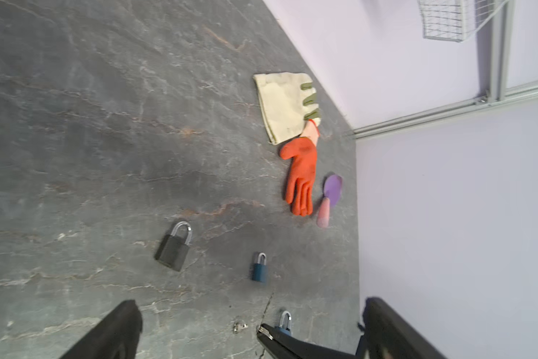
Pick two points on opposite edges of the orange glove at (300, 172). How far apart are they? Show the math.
Physical size ≈ 15.7 cm
Edge pixels: (296, 137), (306, 215)
Size in pixels = √((306 - 296)² + (215 - 137)²) = 79 px
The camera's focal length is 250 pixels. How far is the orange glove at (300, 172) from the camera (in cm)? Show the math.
Depth = focal length × physical size / size in pixels = 250 × 15.7 / 79 = 49.7 cm
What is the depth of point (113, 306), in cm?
23.5
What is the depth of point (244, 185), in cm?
40.1
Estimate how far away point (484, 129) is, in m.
0.726
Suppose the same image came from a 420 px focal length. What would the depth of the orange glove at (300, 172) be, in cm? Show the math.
Depth = focal length × physical size / size in pixels = 420 × 15.7 / 79 = 83.5 cm
